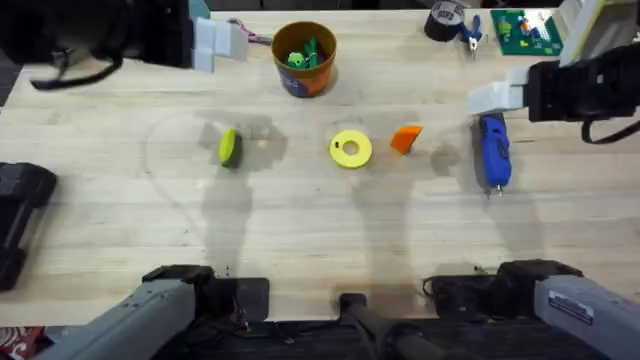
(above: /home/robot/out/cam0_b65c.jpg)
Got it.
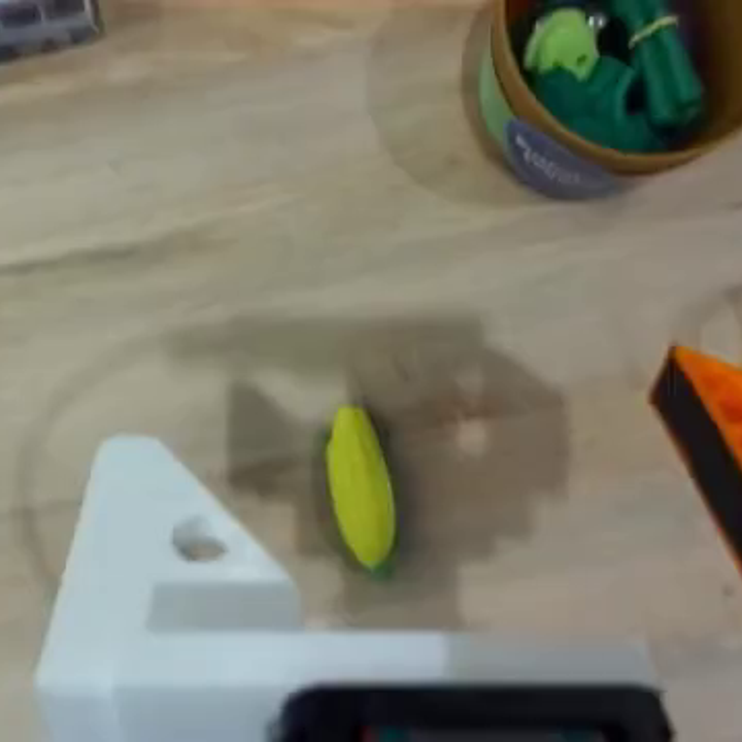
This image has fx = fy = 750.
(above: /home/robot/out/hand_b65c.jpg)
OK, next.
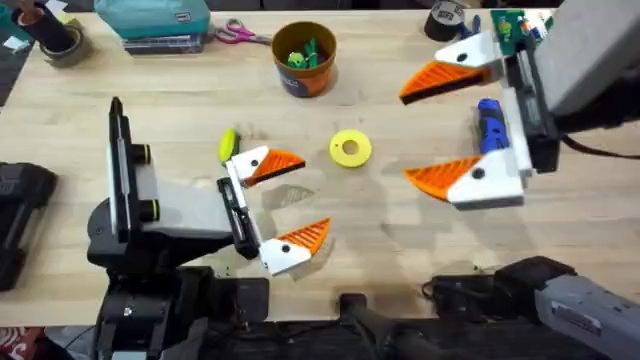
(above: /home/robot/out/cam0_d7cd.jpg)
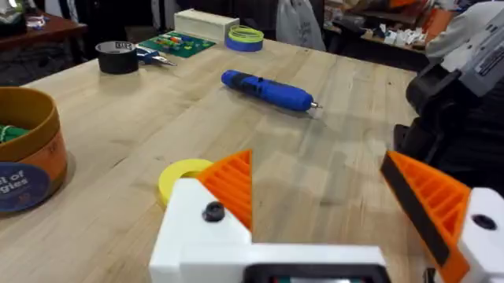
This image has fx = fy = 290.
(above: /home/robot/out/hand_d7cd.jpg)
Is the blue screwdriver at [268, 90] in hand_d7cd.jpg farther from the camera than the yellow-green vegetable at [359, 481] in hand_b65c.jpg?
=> yes
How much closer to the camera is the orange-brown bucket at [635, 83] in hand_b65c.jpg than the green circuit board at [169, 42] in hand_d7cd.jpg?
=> 42.3 centimeters
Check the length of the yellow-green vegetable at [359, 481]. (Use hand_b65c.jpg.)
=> 8.8 centimeters
